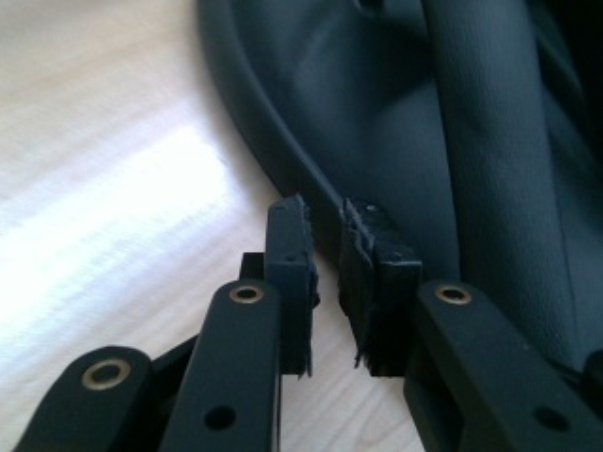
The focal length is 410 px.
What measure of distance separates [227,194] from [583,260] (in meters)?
0.137

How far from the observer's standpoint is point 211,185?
0.136 m

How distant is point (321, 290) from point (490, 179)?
62mm

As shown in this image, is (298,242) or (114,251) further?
(114,251)

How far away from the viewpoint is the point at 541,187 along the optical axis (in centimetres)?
10.5

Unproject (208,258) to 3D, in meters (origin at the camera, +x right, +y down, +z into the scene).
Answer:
(-0.030, 0.011, 0.129)

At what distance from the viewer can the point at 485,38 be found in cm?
10.4

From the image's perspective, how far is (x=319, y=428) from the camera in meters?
0.127

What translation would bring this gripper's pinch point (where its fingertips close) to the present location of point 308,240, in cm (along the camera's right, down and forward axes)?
(-0.3, 0.1, -2.3)

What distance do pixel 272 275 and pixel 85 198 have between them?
76 millimetres

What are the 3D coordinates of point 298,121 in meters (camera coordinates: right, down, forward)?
(-0.001, -0.033, 0.130)

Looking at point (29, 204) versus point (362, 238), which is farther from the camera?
point (29, 204)

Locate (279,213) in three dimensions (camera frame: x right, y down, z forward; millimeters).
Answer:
(-5, -3, 97)

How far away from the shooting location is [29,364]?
10.7 centimetres

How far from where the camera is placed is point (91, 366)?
6.0 cm

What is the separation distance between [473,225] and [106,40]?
13.2 cm

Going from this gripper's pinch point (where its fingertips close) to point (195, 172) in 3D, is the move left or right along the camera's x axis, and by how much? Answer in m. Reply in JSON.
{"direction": "left", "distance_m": 0.040}

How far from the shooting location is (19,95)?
123mm

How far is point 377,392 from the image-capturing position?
13.6 cm

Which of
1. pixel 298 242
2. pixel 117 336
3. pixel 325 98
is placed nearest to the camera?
pixel 298 242

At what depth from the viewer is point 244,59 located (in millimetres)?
128

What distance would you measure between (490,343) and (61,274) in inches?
4.39

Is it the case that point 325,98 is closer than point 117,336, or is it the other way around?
point 117,336

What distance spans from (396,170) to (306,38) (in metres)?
0.055

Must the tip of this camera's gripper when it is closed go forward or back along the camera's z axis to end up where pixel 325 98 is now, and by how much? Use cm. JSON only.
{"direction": "forward", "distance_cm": 2.6}

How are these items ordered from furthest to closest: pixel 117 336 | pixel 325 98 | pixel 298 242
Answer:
pixel 325 98
pixel 117 336
pixel 298 242

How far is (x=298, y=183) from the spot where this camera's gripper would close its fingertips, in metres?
0.021
